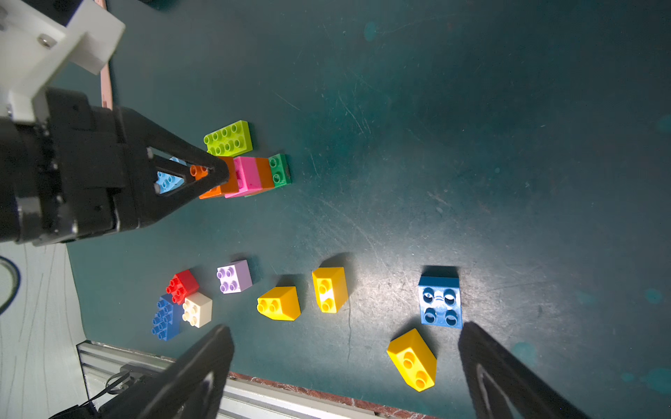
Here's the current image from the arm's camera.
Once the picture is given a quarter turn to the right, is the yellow brick at (x=413, y=358) positioned lower or higher than the lilac brick at (x=234, y=275)? lower
If an object sitting exactly at the photo's centre swapped places with the lilac brick at (x=234, y=275), which way would that object move, left or right? left
Suppose a cable pulls the yellow brick at (x=413, y=358) and the lilac brick at (x=234, y=275) toward the lens at the same speed. Does the lilac brick at (x=234, y=275) arrive first? no
